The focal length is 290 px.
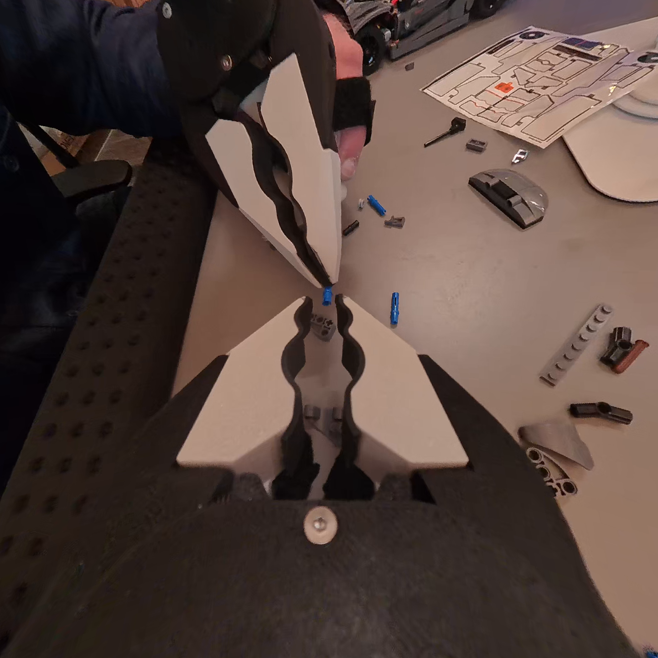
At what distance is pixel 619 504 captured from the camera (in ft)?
0.465

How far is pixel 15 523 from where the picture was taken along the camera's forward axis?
0.572 ft

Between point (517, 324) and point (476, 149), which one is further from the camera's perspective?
point (476, 149)

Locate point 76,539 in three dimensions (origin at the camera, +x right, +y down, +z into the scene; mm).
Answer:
(-145, 121, 163)

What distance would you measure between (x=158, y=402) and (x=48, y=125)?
13.73 inches

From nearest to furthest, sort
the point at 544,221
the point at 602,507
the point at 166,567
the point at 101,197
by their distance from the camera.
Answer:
the point at 166,567
the point at 602,507
the point at 544,221
the point at 101,197

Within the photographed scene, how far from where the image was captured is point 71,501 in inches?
6.83

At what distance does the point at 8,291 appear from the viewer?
0.856ft

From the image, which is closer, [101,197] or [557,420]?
[557,420]

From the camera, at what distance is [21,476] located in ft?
0.615

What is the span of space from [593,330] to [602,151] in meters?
0.162

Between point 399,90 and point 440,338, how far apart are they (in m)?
0.306

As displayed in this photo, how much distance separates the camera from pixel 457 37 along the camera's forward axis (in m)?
0.346

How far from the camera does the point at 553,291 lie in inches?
7.60

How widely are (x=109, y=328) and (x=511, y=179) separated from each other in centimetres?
33.9

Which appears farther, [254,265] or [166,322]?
[254,265]

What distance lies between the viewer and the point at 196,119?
0.504 feet

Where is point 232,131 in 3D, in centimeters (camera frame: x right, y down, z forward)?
(-5.0, -10.2, 14.7)

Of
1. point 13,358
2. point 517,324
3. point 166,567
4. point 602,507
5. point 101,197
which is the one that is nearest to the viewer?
point 166,567

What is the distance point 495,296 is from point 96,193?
0.687 m

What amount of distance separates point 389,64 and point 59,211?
0.423m

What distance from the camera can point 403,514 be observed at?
0.051 m

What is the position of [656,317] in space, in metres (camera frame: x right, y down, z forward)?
(0.194, -0.007, 0.174)
